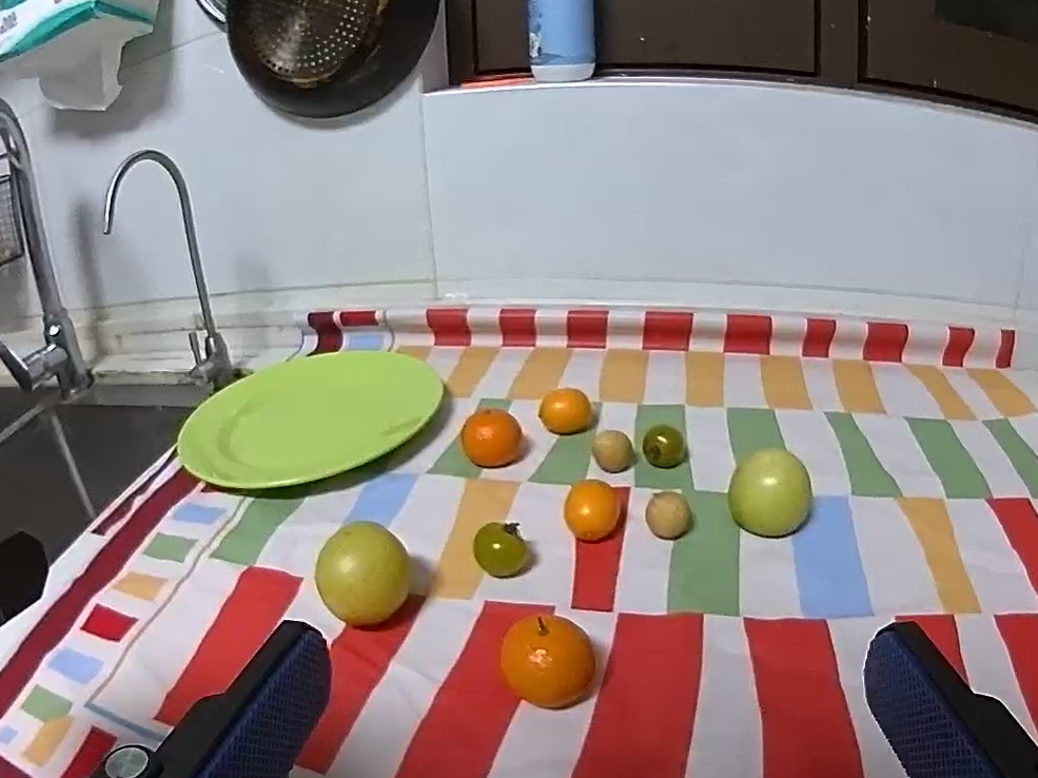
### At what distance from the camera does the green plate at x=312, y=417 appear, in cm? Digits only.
49.5

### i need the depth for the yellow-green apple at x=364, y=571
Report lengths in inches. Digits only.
11.3

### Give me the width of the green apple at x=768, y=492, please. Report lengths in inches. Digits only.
1.9

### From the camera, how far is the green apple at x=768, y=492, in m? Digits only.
0.350

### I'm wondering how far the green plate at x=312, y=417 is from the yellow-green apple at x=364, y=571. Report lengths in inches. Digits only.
10.0

